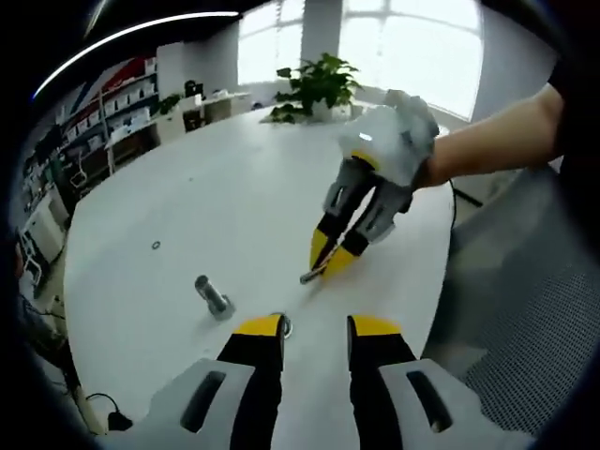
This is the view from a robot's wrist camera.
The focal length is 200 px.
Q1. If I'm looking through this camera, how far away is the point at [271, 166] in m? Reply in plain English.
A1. The image puts the point at [271, 166] at a depth of 0.49 m.

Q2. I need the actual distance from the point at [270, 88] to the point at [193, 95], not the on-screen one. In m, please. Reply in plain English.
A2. Taking depth into account, the point at [270, 88] and the point at [193, 95] are 1.42 m apart.

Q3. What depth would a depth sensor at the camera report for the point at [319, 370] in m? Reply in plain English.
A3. The point at [319, 370] has a depth from the camera of 0.17 m.

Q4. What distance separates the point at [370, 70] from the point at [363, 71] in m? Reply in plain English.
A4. Straight-line distance, the point at [370, 70] to the point at [363, 71]: 0.10 m.

